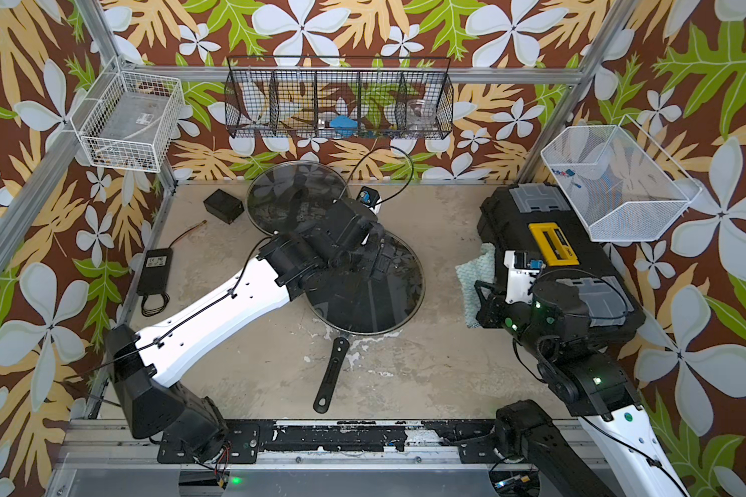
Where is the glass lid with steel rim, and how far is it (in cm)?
(347, 297), 77.7 cm
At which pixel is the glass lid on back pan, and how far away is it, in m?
(288, 200), 0.954 m
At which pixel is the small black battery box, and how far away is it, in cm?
(222, 205), 113.1 cm
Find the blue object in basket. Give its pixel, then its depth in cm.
(342, 124), 95.9 cm
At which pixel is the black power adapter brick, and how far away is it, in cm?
(154, 278), 98.5 cm
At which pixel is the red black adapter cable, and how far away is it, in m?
(146, 313), 0.927 m
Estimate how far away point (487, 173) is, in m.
1.260
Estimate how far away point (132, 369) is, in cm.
46.2
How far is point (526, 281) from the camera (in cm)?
62.1
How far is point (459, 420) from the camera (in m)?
0.787
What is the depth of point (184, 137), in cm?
112.8
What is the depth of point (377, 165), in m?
1.224
